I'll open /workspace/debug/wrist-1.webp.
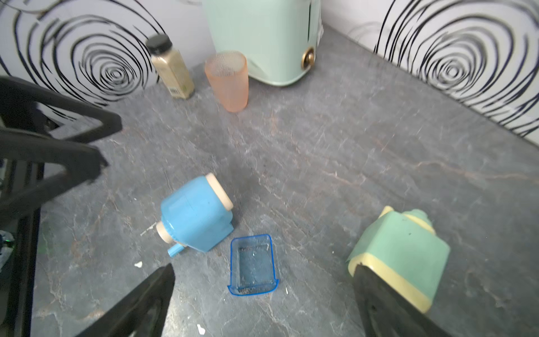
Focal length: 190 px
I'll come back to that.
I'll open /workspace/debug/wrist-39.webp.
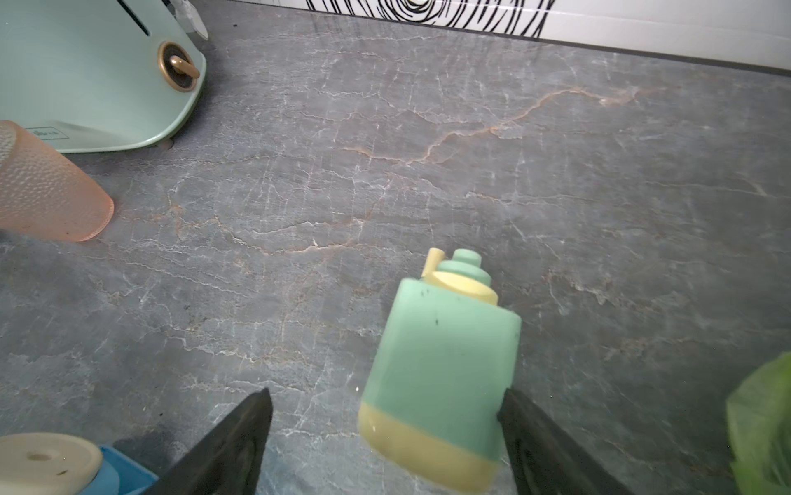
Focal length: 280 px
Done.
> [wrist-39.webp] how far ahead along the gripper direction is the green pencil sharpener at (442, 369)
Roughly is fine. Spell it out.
One centimetre
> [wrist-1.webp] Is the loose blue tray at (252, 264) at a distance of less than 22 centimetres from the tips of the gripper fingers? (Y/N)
Y
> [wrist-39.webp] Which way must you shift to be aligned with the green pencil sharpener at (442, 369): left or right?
Right
